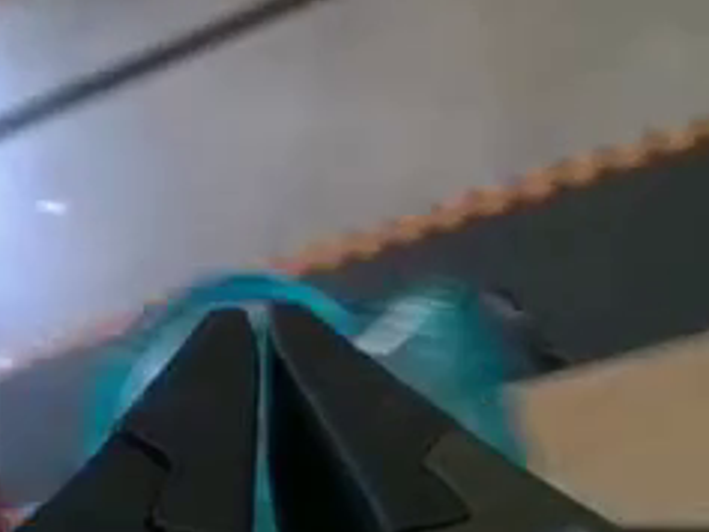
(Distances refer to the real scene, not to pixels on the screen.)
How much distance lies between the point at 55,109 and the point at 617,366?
1.917 metres

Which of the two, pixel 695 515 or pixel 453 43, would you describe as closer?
pixel 695 515

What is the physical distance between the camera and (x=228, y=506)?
63 millimetres

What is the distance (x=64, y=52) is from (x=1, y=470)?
96.6cm

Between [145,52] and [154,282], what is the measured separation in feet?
1.875

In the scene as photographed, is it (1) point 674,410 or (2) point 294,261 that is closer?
(1) point 674,410

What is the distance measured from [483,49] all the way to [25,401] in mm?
983

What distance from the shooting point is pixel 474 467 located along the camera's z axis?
7.1cm

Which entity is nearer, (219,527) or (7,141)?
(219,527)

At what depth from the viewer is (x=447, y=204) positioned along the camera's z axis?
60.38 inches

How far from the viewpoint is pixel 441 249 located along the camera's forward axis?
1476 mm

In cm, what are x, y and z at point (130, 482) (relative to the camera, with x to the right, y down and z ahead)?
(-1.5, 1.5, 6.5)

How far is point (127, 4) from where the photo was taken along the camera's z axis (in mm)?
2071

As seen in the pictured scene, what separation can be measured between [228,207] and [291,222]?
0.135 m

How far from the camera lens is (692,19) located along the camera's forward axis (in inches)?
60.62

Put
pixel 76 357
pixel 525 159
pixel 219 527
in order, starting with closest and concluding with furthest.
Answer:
1. pixel 219 527
2. pixel 525 159
3. pixel 76 357

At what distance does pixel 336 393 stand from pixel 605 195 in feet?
4.564

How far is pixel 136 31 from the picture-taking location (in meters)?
2.011

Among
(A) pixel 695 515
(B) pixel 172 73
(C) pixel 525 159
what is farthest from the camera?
(B) pixel 172 73

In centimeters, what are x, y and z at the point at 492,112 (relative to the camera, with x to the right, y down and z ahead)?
(20.9, -24.6, 158.7)

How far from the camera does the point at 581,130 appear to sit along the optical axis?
4.975ft

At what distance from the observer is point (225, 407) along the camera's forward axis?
7.8 centimetres

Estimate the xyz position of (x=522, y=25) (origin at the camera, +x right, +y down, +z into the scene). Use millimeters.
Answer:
(268, -399, 1648)
